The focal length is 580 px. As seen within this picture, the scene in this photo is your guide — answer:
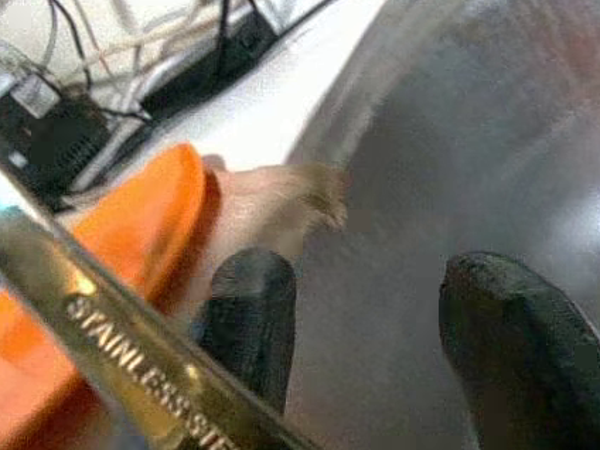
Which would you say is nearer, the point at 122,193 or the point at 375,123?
the point at 375,123

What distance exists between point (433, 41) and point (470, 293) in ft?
0.777

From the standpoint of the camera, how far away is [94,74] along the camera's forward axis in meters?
0.653

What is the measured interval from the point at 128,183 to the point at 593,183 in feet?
0.941

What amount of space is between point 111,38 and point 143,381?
603 millimetres

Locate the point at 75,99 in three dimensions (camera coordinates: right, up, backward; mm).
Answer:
(-257, 144, -667)

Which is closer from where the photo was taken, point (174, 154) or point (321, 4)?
point (174, 154)

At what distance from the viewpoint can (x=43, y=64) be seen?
68.0cm

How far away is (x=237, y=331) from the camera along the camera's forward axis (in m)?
0.075

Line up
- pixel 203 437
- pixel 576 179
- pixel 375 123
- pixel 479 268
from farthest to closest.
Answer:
pixel 576 179, pixel 375 123, pixel 479 268, pixel 203 437

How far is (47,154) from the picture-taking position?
63.4cm

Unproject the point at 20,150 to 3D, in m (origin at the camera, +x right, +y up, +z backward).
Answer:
(-0.298, 0.079, -0.623)

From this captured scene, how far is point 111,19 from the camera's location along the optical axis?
0.582m

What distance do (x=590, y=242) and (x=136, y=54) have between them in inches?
18.57

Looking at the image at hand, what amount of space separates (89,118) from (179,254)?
0.488 m

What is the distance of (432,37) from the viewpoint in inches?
11.61

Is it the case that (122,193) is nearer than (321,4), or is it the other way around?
(122,193)

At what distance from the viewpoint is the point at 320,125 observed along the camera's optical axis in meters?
0.291

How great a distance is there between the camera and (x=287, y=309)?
8.6 cm

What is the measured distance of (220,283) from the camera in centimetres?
8.5

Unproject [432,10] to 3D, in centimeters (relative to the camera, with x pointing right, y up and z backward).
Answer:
(7.3, 11.9, -31.4)

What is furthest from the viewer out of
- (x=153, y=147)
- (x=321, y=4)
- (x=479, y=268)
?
(x=153, y=147)

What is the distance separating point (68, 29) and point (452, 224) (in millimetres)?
505
